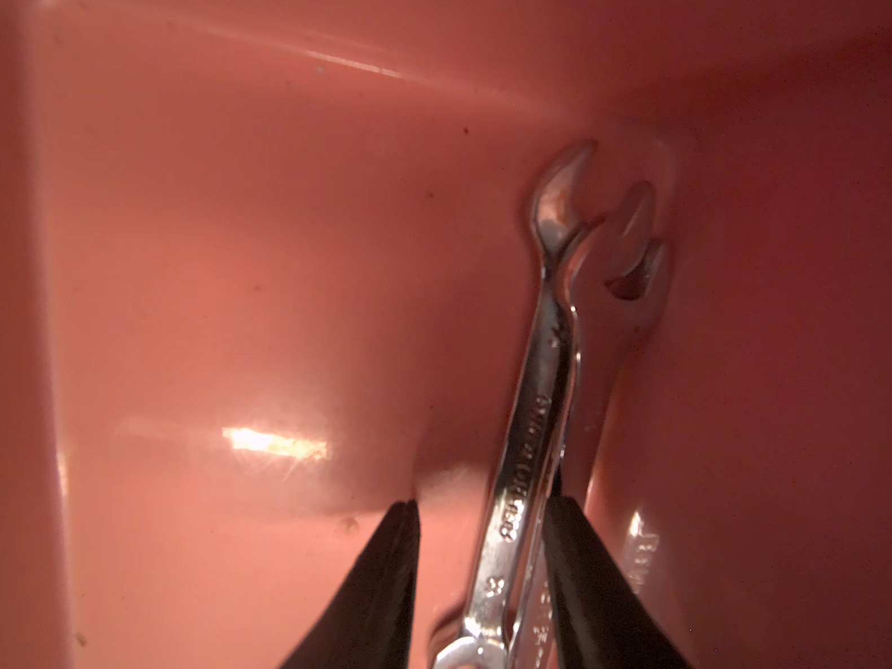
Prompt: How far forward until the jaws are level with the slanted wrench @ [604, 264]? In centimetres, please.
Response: 2.5 cm

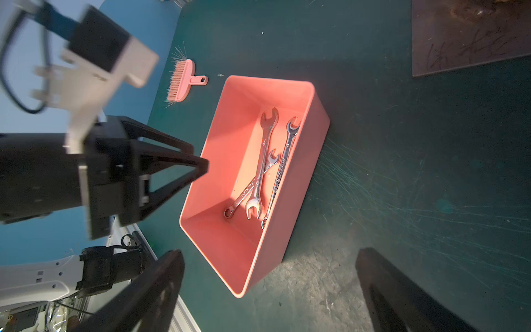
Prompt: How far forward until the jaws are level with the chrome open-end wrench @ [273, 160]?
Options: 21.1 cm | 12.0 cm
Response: 21.1 cm

